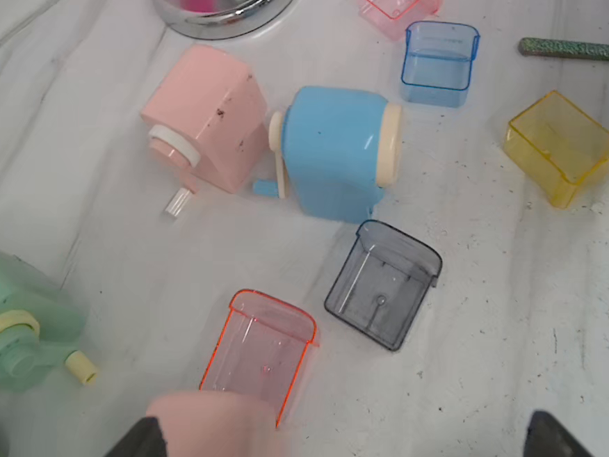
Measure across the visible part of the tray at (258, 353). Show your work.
True size: about 5.6 cm
Edge pixels: (220, 335), (301, 374)
Apparent size = sqrt((301 - 220)^2 + (374 - 335)^2) = 90 px
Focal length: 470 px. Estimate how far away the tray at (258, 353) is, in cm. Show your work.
Depth = focal length * true size / apparent size = 470 * 5.6 / 90 = 29.2 cm
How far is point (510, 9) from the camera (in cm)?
39.5
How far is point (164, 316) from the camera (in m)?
0.308
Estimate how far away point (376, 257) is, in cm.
31.1
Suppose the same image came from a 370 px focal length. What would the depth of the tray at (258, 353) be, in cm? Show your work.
Depth = focal length * true size / apparent size = 370 * 5.6 / 90 = 23.0 cm
